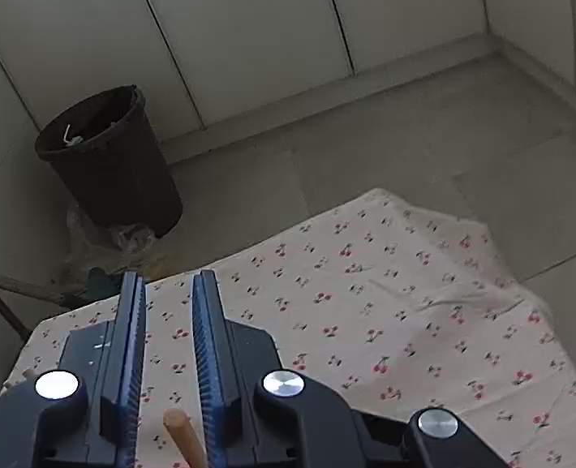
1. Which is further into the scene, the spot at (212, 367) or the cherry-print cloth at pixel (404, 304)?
The cherry-print cloth at pixel (404, 304).
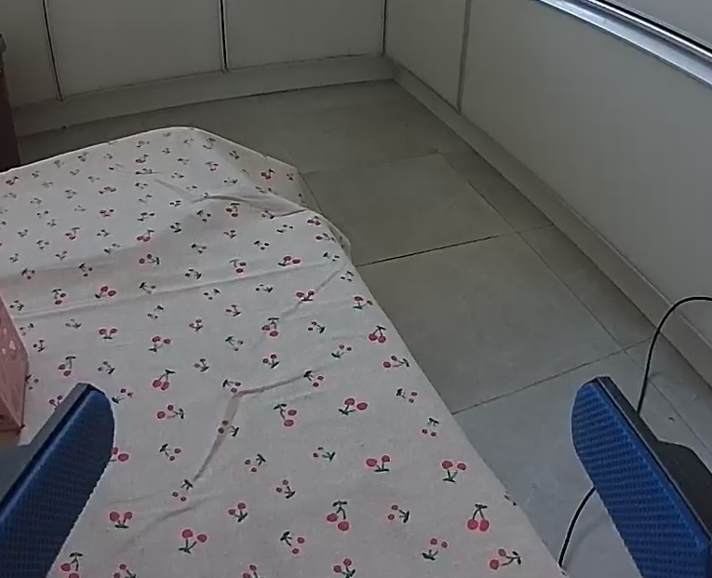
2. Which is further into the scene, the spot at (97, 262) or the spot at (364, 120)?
The spot at (364, 120).
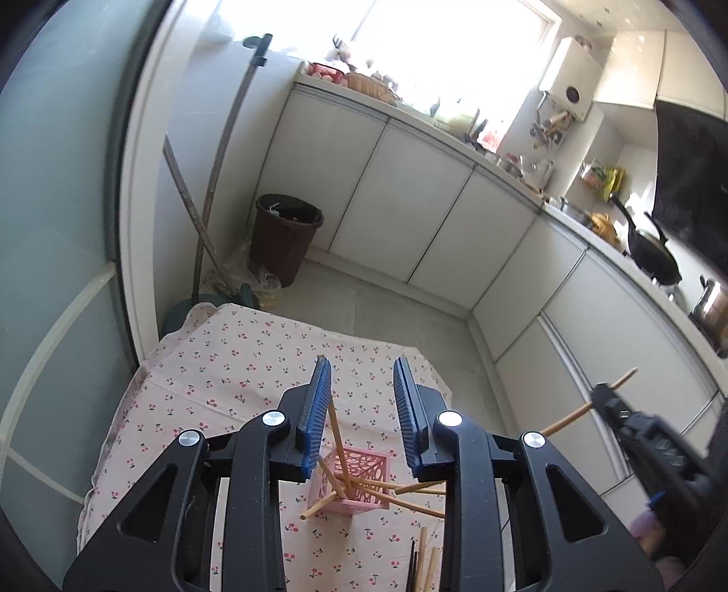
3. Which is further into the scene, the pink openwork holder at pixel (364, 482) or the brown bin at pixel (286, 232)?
The brown bin.
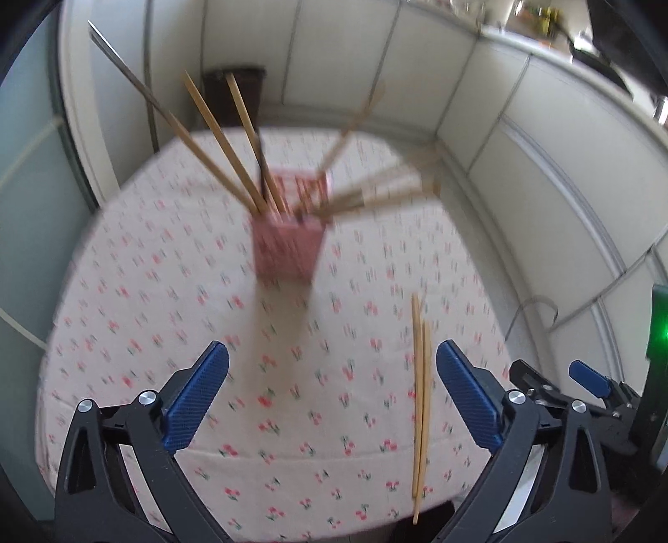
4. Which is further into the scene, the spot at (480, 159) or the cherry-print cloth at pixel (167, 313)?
The spot at (480, 159).
